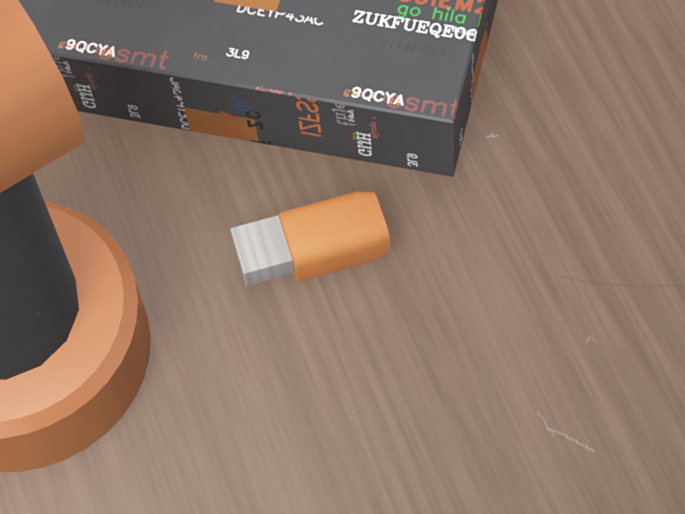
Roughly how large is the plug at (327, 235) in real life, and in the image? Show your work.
True span: about 5.2 cm
Edges: (238, 261), (384, 220)
Span in pixels = sqrt((384 - 238)^2 + (261 - 220)^2) = 152 px
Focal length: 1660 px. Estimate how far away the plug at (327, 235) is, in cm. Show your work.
Depth = focal length * true span / span in pixels = 1660 * 5.2 / 152 = 56.8 cm
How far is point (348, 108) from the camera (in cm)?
57.7
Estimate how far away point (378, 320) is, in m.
0.572
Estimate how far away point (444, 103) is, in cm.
57.3
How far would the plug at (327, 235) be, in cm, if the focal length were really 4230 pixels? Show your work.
Depth = focal length * true span / span in pixels = 4230 * 5.2 / 152 = 144.7 cm
